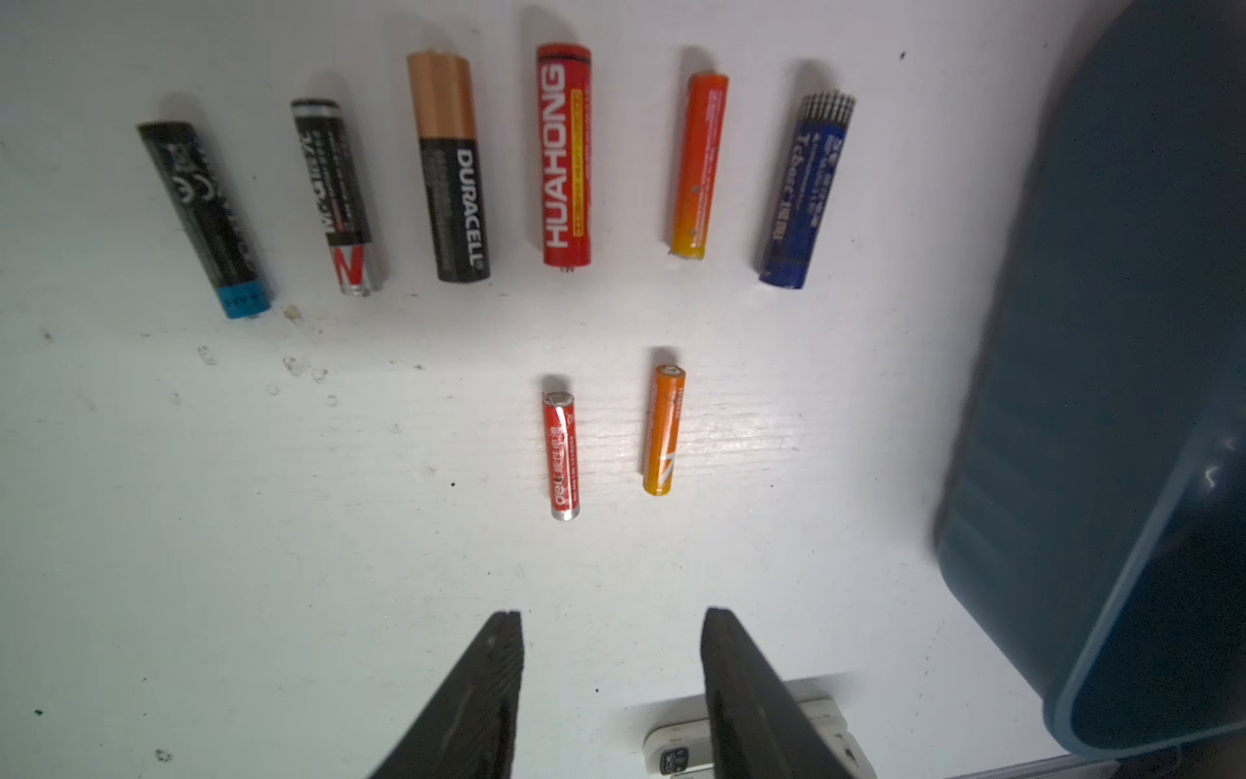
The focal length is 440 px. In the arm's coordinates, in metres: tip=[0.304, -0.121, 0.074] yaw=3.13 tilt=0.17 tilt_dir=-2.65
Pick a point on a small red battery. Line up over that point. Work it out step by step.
Small red battery: pixel (562, 454)
Where the gripper would land: (590, 463)
Error right in the picture: about -0.010 m
Error up in the picture: about 0.010 m
Picture right, in the arm's axes = (cos(yaw), sin(yaw)) = (cos(3.13), sin(3.13)) = (-1.000, 0.012)
Picture up, in the arm's axes = (-sin(yaw), cos(yaw)) = (-0.012, -1.000)
Move = error right * picture right + error up * picture up = -0.010 * (-1.000, 0.012) + 0.010 * (-0.012, -1.000) = (0.010, -0.010) m
New position = tip + move = (0.304, -0.121) + (0.010, -0.010) = (0.314, -0.131) m
Distance to move = sqrt(0.010^2 + (-0.010)^2) = 0.014 m
Lined up before the move (within 0.02 m)? 0.014 < 0.02, so yes
